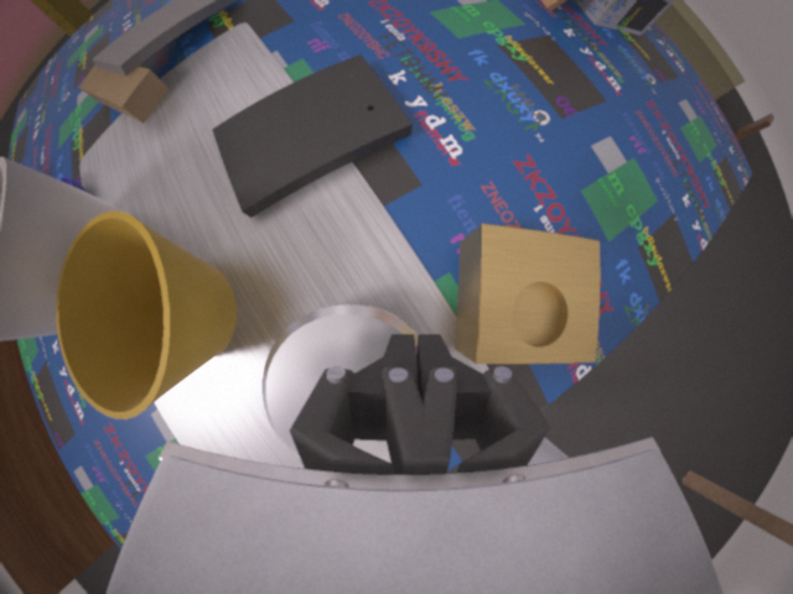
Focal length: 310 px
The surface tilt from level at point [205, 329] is 81 deg.
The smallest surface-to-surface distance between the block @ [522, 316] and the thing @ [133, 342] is 5 inches.
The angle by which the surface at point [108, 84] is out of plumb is 90 deg.
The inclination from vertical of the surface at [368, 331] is 90 deg.
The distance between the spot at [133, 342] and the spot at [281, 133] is 6 inches.
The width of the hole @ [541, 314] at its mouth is 1 inch.
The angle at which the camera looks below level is 88 deg.
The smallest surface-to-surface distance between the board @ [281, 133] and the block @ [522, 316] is 3 inches.
